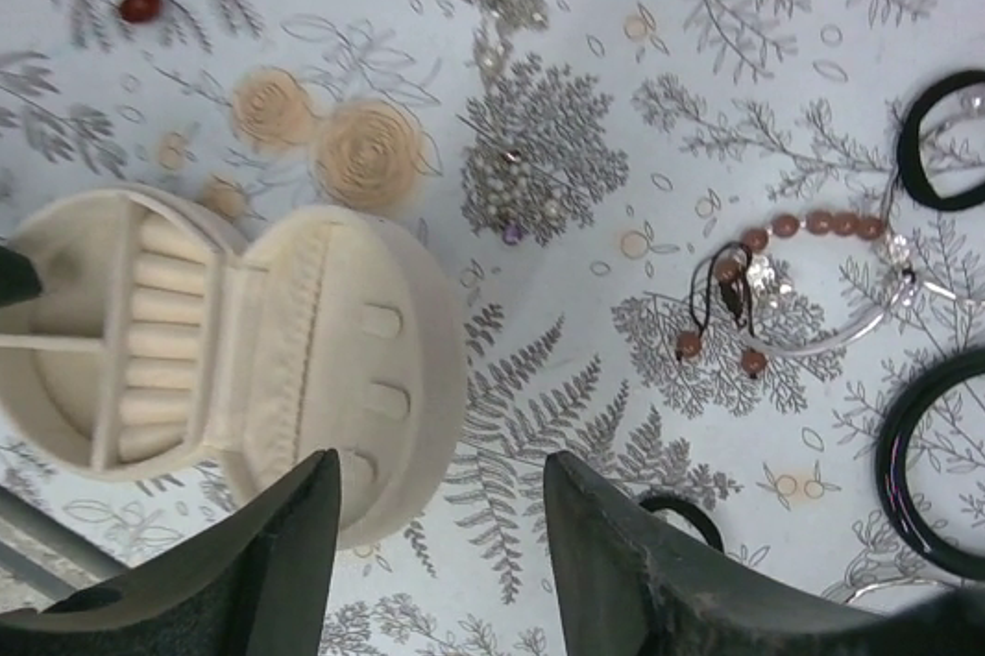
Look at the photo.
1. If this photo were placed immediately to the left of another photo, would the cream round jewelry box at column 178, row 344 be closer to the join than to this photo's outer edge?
No
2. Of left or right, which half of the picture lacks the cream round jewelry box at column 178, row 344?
Right
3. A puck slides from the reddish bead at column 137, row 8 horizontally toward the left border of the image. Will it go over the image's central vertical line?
No
